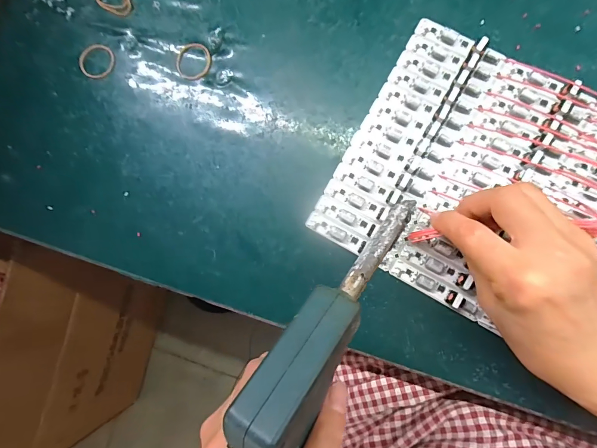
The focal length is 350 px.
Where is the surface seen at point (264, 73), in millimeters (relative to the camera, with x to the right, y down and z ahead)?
(-28, -127, 298)

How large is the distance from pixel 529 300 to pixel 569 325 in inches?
1.06

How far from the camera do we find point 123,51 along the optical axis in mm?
316

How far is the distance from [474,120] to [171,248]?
0.266 metres

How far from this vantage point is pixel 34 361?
2.098ft

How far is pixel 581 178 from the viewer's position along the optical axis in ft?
0.826

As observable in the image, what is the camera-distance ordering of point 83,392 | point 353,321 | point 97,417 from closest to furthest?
point 353,321
point 83,392
point 97,417

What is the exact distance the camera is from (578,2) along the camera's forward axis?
0.869 feet

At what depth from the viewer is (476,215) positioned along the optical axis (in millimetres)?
224

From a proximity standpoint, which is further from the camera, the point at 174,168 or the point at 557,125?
the point at 174,168

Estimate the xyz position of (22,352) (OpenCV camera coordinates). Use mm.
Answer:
(-452, 212, 601)

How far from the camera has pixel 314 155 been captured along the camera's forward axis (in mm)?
285

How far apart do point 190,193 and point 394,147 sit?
0.174 m

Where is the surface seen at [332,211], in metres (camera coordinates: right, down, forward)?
(0.028, -0.010, 0.280)

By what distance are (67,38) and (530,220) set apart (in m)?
0.398

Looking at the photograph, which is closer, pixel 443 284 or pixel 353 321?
pixel 353 321

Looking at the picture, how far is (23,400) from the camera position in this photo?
0.664m

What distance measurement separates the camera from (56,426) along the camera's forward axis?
803mm

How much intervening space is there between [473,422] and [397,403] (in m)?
0.064

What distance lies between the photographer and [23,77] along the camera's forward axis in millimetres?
325

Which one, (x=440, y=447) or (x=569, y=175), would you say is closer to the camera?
(x=569, y=175)

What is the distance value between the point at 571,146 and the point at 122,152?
0.364m

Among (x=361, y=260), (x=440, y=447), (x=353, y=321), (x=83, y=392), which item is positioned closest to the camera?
(x=353, y=321)
